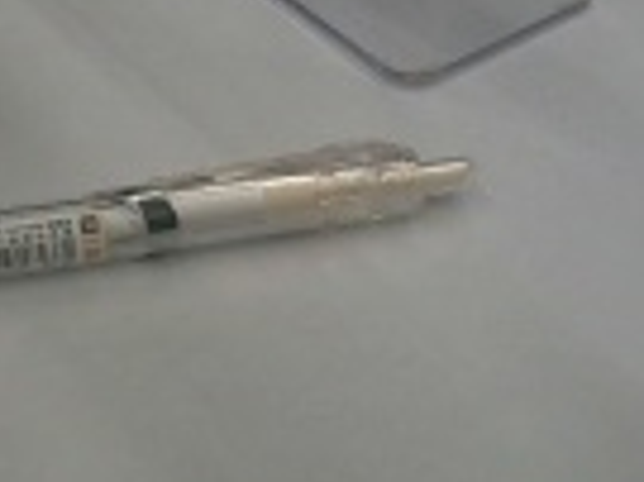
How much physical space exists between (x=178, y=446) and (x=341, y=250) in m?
0.047

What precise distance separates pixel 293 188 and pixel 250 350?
0.100 ft

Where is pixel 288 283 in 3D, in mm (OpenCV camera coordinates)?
(-6, 7, 174)

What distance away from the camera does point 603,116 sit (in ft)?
0.694

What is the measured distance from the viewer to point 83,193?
18.2 centimetres

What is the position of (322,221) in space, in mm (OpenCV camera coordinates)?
(-1, -3, 182)

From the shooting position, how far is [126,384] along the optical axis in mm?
157

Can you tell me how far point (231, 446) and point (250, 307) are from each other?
0.025 metres

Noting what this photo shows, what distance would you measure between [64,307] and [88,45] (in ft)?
0.232

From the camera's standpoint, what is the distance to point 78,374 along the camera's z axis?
0.157 m

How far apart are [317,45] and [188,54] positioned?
0.090 feet

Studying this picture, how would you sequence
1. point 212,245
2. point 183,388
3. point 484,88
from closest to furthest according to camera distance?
point 183,388 < point 212,245 < point 484,88

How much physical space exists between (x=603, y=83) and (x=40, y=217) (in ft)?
0.389

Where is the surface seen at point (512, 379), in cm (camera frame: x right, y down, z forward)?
(2.8, 2.0, 16.7)

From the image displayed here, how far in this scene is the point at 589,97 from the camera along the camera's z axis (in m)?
0.216

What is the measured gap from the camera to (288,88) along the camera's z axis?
0.686 ft

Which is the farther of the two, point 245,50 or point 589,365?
point 245,50

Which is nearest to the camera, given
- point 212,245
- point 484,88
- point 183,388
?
point 183,388

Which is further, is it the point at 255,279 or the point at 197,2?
the point at 197,2

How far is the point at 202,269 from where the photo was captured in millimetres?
174

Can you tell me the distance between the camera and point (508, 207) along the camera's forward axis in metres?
0.192

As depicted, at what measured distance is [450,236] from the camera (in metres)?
0.185
